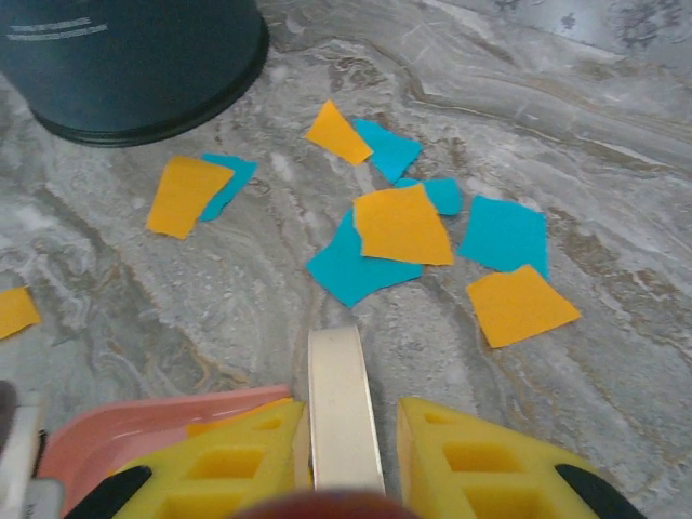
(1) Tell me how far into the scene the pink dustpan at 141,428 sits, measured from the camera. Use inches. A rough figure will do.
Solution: 9 in.
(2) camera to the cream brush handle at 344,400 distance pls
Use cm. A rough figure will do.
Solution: Around 15 cm.
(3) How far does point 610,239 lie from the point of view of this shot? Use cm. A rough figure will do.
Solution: Somewhere near 28 cm.
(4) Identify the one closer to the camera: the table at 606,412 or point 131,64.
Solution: The table at 606,412, I think.
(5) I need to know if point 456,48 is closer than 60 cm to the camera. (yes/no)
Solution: Yes
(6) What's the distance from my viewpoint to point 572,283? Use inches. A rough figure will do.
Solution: Estimated at 11 in.
